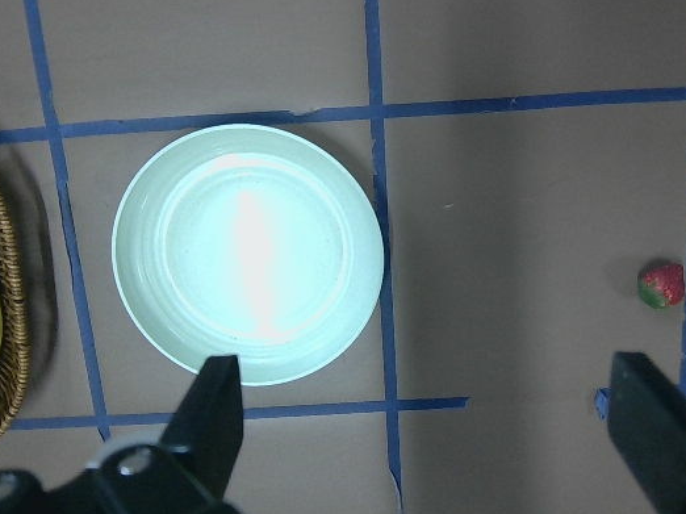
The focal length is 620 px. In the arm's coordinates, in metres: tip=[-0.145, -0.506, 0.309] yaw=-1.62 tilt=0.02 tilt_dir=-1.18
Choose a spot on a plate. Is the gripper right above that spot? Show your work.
Plate: at (247, 250)
Where the gripper would land: (396, 192)
Gap right in the picture ≈ -0.113 m
Gap up in the picture ≈ -0.042 m
Picture right, in the arm's axes = (cos(yaw), sin(yaw)) = (cos(-1.62), sin(-1.62)) = (-0.049, -0.999)
Picture up, in the arm's axes = (-sin(yaw), cos(yaw)) = (0.999, -0.049)
Move = gap right × picture right + gap up × picture up = -0.113 × (-0.049, -0.999) + (-0.042) × (0.999, -0.049) = (-0.036, 0.115) m
New position = tip + move = (-0.145, -0.506) + (-0.036, 0.115) = (-0.181, -0.391) m
Length of the move = √((-0.036)² + 0.115²) = 0.121 m
Lined up (within 0.02 m)? 0.121 ≥ 0.02, so no
